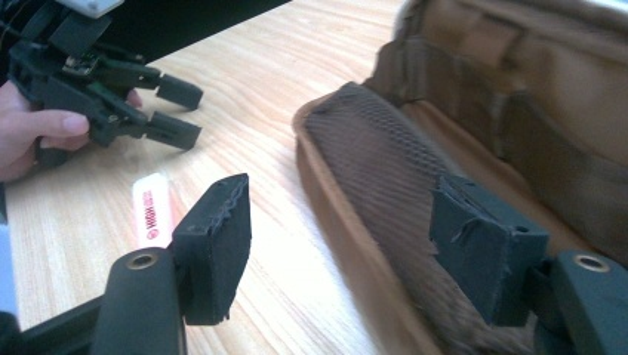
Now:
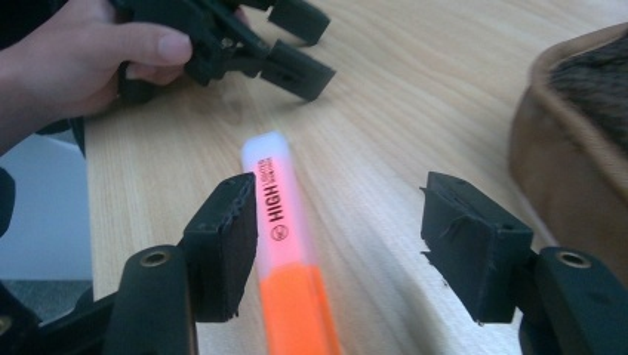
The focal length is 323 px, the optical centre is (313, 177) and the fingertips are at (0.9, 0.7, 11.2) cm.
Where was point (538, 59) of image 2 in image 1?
[299, 111]
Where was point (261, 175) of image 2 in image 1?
[143, 201]
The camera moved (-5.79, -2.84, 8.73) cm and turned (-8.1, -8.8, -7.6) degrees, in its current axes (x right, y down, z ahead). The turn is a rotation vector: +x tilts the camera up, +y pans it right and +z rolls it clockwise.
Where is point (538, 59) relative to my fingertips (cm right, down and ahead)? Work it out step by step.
In image 1: (299, 111)
Lens distortion: small
Without the rotation = (299, 111) rotated by (8.1, 8.8, 7.6) degrees = (362, 63)
Parallax in x = 362 - 538 = -176 px
Pixels from centre = 362 - 313 = 49 px
Depth = (focal length · move right - pixels from centre · move ahead) / parallax = (323 · (-5.79) - 49 · 8.73) / (-176) = (-1870.17 - 427.77) / (-176) = -2297.94 / (-176) = 13.1 cm
Right of the camera = (x - centre x) · depth / focal length = (538 - 313) · 13.1 / 323 = 9.1 cm
Down from the camera = (y - centre y) · depth / focal length = (59 - 177) · 13.1 / 323 = -4.8 cm
From the fingertips = (right, down, depth) - fingertips = (9.1, -4.8, 13.1) - (0.9, 0.7, 11.2) = (8.2, -5.5, 1.9) cm
Would the fingertips close on that exact spot? no
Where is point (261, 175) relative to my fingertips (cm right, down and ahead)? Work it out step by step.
In image 1: (143, 201)
Lens distortion: small
Without the rotation = (143, 201) rotated by (8.1, 8.8, 7.6) degrees = (203, 137)
Parallax in x = 203 - 261 = -58 px
Pixels from centre = 203 - 313 = -110 px
Depth = (focal length · move right - pixels from centre · move ahead) / parallax = (323 · (-5.79) - (-110) · 8.73) / (-58) = (-1870.17 - (-960.3)) / (-58) = -909.87 / (-58) = 15.7 cm
Right of the camera = (x - centre x) · depth / focal length = (261 - 313) · 15.7 / 323 = -2.5 cm
Down from the camera = (y - centre y) · depth / focal length = (175 - 177) · 15.7 / 323 = -0.1 cm
From the fingertips = (right, down, depth) - fingertips = (-2.5, -0.1, 15.7) - (0.9, 0.7, 11.2) = (-3.4, -0.8, 4.5) cm
Would the fingertips close on that exact spot? no
